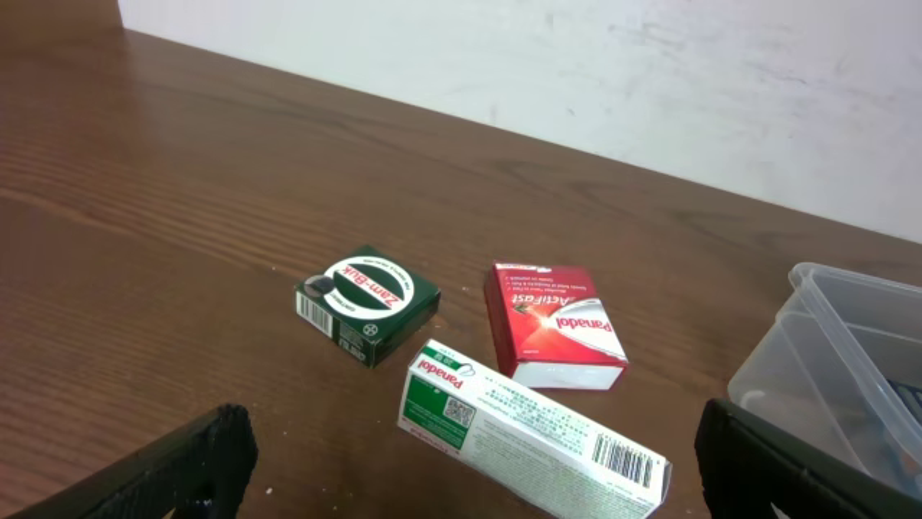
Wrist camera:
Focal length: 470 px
> From the tips of the fingers, how far forward along the approach axis is the red box near (555, 338)? Tell me briefly.
Roughly 162 millimeters ahead of the tips.
> How far must the end effector travel sideways and vertically to aim directly at the long white-and-green box near (565, 462)? Tell me briefly.
Correction is 44 millimeters right and 93 millimeters down.
> Which way must you shift to be aligned with the red box near (555, 338): left or right? Tell me briefly.
Looks like right.
> I need to know whether the green square box near (366, 302) is less than 300 millimeters from the hand's fingertips.
Yes.
> How far forward along the approach axis does the long white-and-green box near (565, 462) sit relative to the gripper's fingertips? Tell me briefly.
71 millimeters more.
